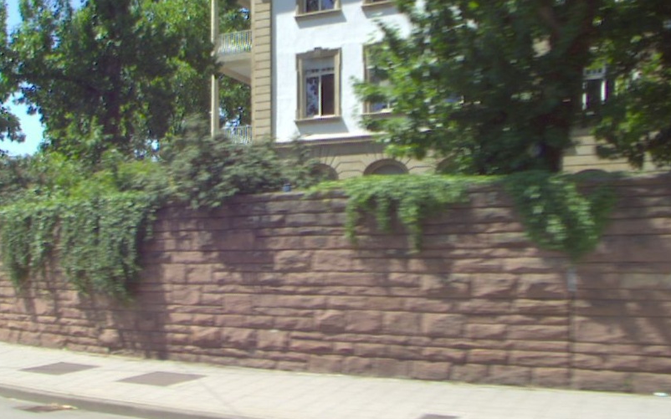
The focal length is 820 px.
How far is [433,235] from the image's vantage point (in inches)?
416

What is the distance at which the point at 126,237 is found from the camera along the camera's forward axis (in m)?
12.4

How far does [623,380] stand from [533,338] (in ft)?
3.49

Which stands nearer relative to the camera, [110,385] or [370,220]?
[110,385]

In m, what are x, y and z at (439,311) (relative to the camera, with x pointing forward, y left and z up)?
(10.50, -1.28, -1.24)

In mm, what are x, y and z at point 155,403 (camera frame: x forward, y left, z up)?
(9151, 2070, -2139)

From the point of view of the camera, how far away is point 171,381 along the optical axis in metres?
10.4

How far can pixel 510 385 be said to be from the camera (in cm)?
1012

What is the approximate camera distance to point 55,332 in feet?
45.6

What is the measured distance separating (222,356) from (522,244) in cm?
450

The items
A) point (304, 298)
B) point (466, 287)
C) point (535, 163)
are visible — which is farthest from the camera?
point (535, 163)

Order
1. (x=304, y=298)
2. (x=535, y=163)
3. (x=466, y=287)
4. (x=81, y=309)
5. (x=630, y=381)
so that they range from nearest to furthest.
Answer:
(x=630, y=381), (x=466, y=287), (x=304, y=298), (x=535, y=163), (x=81, y=309)

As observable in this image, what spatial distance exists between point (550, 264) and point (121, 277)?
6.34 meters

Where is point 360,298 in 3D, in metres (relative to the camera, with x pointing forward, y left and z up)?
(10.91, -0.31, -1.13)

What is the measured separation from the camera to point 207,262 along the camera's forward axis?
12013 mm

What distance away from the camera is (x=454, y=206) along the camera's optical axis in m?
10.5

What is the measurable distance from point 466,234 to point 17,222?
840 centimetres

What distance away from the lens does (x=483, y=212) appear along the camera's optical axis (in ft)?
34.0

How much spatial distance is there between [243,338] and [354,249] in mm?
2110

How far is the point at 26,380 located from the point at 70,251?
327 centimetres

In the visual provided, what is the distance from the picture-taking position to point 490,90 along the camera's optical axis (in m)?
14.5

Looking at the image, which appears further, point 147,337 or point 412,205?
point 147,337

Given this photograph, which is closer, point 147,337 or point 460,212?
point 460,212
